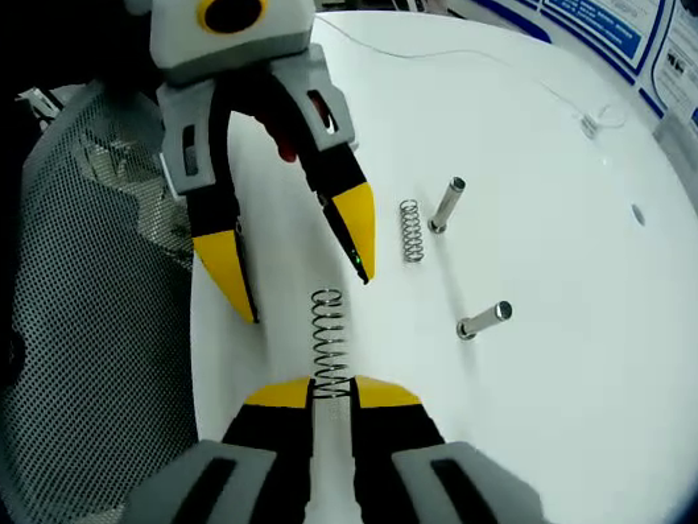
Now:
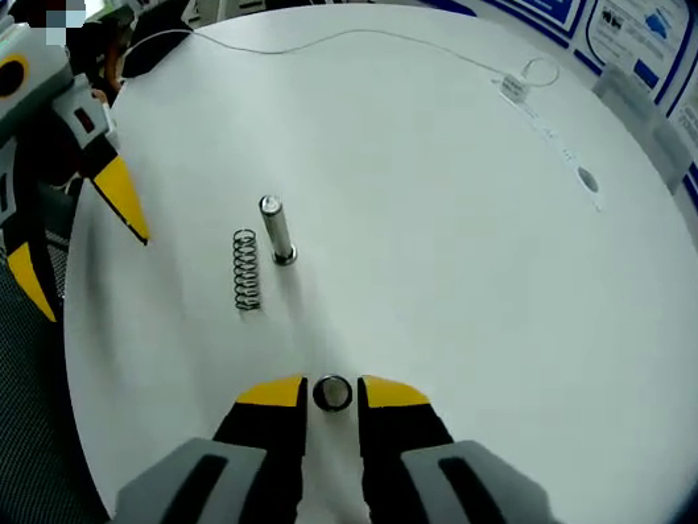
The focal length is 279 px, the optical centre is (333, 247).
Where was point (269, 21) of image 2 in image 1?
[382, 24]
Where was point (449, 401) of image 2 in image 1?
[537, 354]
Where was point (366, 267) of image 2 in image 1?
[491, 246]
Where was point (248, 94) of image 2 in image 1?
[385, 91]
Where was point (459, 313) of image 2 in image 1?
[547, 292]
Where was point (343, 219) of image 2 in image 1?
[476, 209]
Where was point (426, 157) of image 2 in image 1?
[528, 175]
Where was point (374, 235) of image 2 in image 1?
[496, 225]
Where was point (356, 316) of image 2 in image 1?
[485, 279]
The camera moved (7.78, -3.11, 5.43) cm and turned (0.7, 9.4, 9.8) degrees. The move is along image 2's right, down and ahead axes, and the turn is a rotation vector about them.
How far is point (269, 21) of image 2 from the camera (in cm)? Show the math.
Same point in image 1: (382, 24)
Lens distortion: too large to triangulate
Depth ~ 43.1 cm
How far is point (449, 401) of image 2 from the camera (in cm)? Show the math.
Same point in image 1: (537, 354)
Lens distortion: too large to triangulate
Depth ~ 14.0 cm
